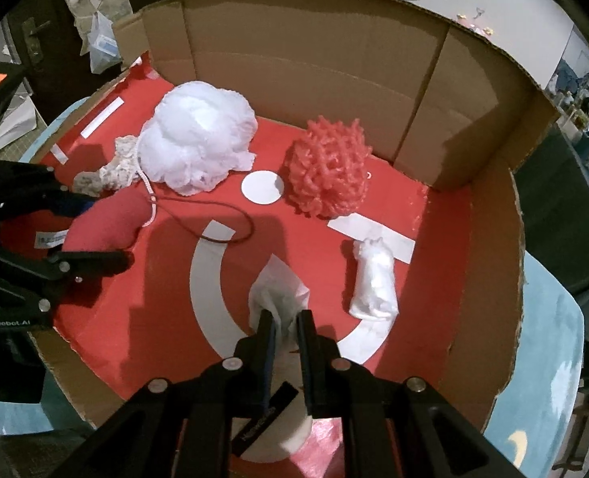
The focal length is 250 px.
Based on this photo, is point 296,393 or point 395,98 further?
point 395,98

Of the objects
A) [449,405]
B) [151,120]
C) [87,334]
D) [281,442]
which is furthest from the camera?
[151,120]

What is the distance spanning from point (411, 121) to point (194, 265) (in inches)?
7.33

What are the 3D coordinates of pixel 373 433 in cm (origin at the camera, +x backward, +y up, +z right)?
(-4.2, -4.5, 1.9)

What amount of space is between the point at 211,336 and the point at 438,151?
0.21 m

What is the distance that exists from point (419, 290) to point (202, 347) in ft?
0.47

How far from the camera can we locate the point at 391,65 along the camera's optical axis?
0.416ft

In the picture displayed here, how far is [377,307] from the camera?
4.94 inches

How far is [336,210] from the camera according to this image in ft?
0.49

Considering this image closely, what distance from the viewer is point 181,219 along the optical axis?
0.535 ft

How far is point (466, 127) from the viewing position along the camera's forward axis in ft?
0.43

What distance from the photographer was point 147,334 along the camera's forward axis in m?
0.13

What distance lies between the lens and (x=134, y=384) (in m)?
0.11

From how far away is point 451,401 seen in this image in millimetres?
78

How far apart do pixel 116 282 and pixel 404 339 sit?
0.20 meters

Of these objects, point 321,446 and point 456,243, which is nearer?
point 321,446

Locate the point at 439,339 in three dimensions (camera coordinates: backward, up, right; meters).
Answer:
(-0.114, -0.056, 0.084)

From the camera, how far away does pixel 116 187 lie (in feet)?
0.55

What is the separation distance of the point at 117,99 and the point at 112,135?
0.05 metres

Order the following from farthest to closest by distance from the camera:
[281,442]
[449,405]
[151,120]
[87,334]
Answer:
[151,120] > [87,334] > [281,442] > [449,405]

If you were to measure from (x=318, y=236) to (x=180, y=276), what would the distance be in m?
0.10

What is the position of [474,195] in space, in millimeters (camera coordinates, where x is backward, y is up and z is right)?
(-152, 36, 140)

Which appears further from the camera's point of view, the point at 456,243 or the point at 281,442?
the point at 456,243
